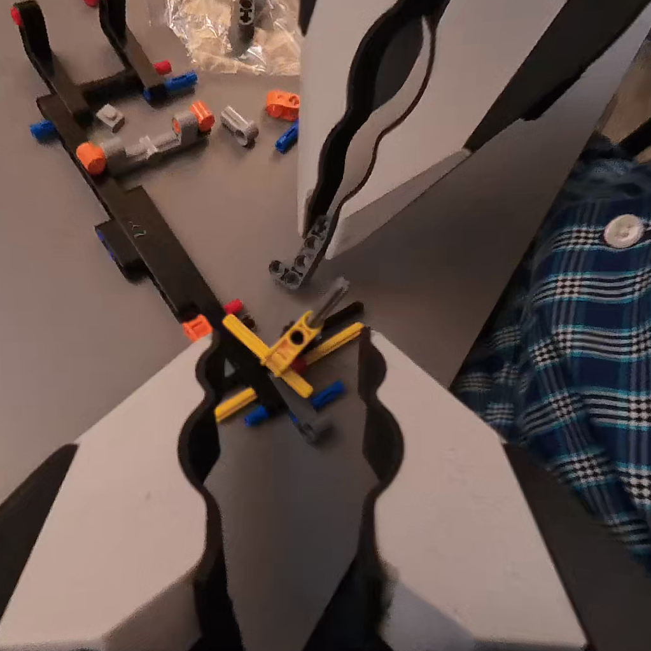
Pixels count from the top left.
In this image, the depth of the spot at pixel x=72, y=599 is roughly 6.0 cm.
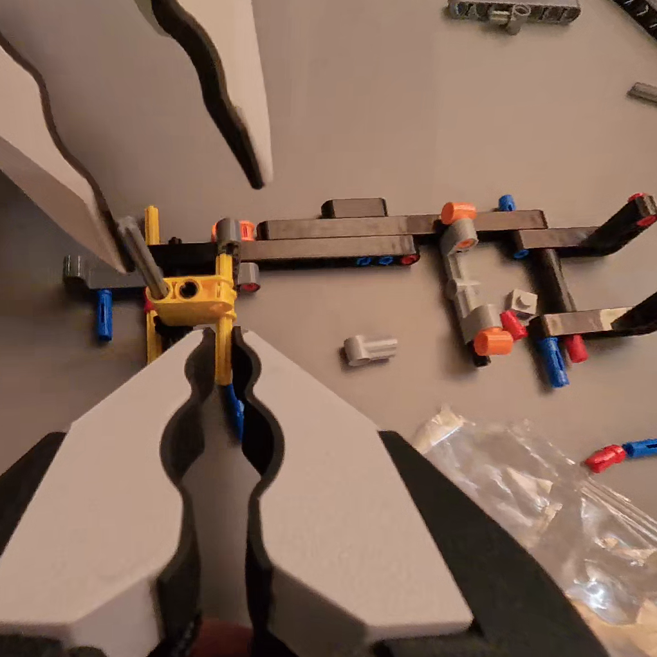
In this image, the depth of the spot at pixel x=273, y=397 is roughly 10.2 cm.
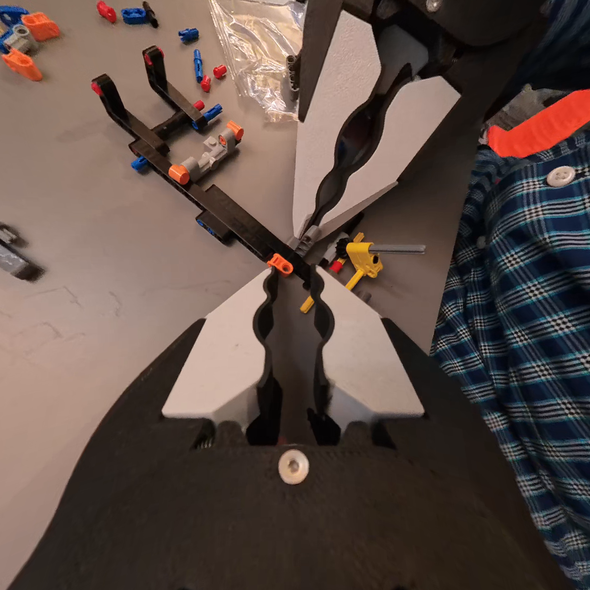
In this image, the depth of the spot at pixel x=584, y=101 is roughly 112.0 cm.
